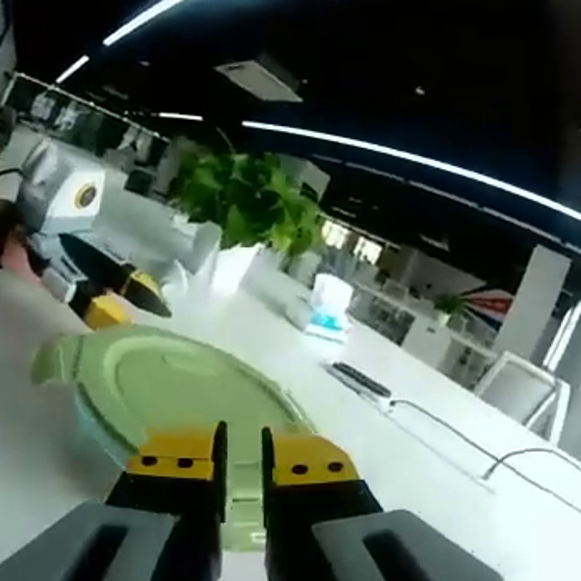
Question: Which direction, left or right, in the image should the plant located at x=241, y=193 be carried to place it onto the lid?
Answer: Left.

Question: Drawing a vertical line through the plant, how many of the lid and the plant lie strictly to its left in the picture: one or none?
Answer: One.

